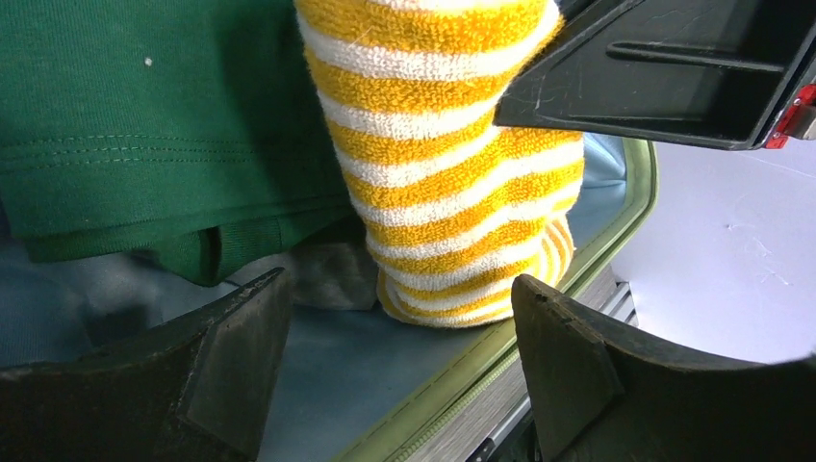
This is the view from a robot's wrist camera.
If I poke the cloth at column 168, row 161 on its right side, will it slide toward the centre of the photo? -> no
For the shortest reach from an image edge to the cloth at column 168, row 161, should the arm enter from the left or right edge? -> left
